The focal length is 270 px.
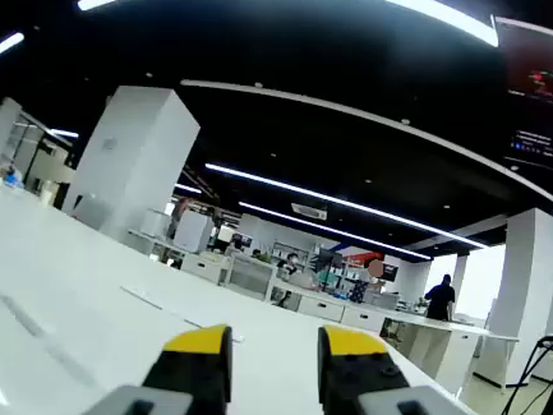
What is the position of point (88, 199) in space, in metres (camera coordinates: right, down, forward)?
(-1.462, -0.066, 1.723)

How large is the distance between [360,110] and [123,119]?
3.022 metres

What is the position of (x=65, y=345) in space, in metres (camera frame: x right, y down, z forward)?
(-0.227, 0.148, 0.193)

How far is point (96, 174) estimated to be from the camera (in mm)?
2893

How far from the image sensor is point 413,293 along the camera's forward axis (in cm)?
467.3

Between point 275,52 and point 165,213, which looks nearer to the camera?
point 275,52

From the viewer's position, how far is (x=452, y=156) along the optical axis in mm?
2894

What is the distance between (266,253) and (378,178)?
2403 mm

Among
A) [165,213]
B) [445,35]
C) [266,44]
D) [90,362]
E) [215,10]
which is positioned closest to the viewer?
[90,362]

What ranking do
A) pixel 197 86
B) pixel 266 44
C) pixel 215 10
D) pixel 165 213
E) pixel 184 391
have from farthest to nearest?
pixel 197 86, pixel 165 213, pixel 266 44, pixel 215 10, pixel 184 391

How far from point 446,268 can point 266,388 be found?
581.9cm

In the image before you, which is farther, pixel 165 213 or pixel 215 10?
pixel 165 213

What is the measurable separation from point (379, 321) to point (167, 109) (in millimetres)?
3478

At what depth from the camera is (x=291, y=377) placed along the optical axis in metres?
0.363

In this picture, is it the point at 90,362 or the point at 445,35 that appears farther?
the point at 445,35

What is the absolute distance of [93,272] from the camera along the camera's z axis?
0.513m

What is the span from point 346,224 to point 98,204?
430.6cm

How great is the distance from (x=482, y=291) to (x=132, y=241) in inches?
241.57

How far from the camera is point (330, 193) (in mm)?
5048

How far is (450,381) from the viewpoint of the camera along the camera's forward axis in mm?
1902

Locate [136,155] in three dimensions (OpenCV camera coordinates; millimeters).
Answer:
(-1689, -637, 2880)

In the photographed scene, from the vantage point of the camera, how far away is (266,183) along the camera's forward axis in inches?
197.45

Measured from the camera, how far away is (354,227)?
5046 millimetres
